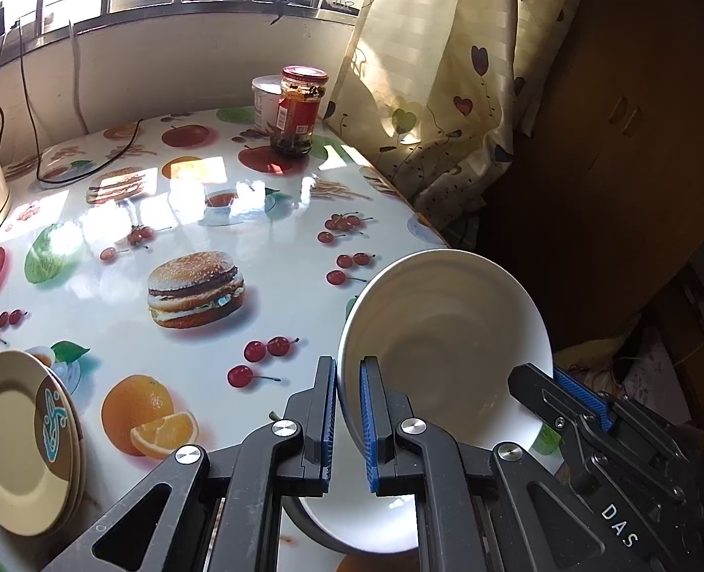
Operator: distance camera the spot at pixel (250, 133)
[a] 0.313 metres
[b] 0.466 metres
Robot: b
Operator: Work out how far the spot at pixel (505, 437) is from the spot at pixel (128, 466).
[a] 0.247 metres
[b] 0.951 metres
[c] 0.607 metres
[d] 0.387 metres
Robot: a
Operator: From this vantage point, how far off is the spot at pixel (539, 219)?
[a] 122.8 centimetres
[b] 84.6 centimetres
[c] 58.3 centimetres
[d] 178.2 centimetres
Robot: b
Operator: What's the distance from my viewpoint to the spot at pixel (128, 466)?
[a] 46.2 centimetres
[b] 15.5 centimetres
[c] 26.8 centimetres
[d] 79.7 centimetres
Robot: b
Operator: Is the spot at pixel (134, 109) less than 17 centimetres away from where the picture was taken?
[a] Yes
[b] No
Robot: b
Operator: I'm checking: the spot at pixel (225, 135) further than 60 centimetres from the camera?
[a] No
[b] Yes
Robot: a
